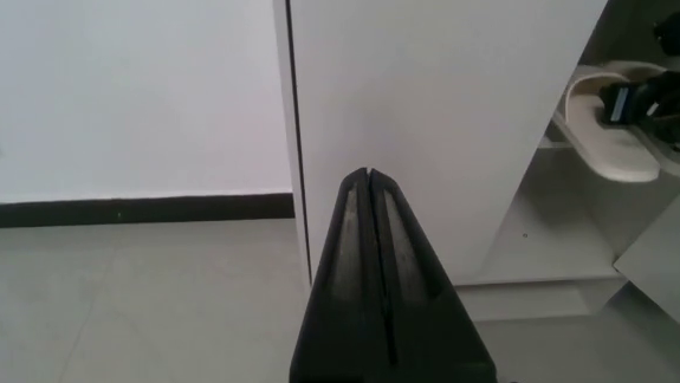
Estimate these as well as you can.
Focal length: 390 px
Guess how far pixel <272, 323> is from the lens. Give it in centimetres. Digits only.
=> 60.6
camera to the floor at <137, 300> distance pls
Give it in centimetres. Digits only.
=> 62.9
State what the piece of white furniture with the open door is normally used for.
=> Storing things
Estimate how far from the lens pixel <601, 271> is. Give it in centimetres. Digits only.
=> 53.2
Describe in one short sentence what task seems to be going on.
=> A gripper seems to be working at an open cabinet, perhaps to put away or take out footwear.
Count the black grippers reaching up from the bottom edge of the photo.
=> Just one
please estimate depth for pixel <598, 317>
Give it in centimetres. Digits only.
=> 63.0
